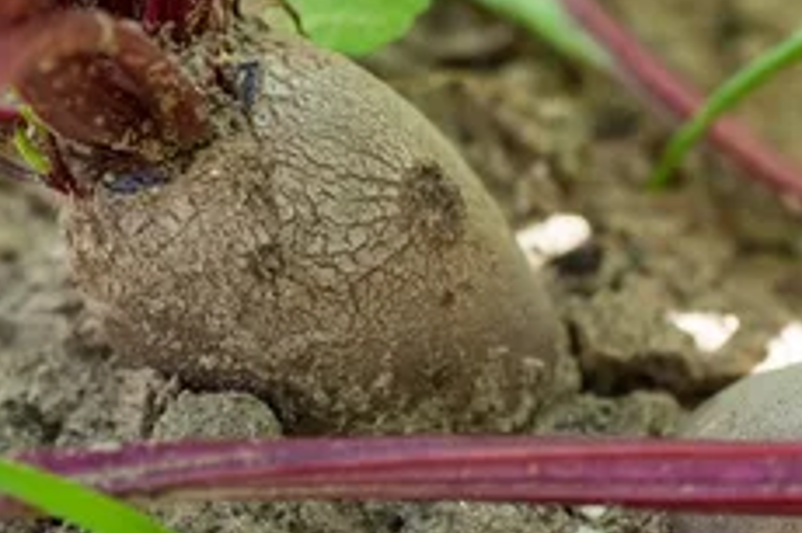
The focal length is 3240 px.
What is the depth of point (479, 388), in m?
0.467
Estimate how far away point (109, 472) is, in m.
0.395
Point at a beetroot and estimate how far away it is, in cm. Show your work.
Location: (322, 259)
Edges: (113, 175), (563, 360)
Apparent size = √((563 - 113)² + (360 - 175)²) = 487 px
True size ≈ 6.7 cm
Depth = focal length × true size / apparent size = 3240 × 6.7 / 487 = 44.6 cm
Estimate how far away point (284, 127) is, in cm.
44.5
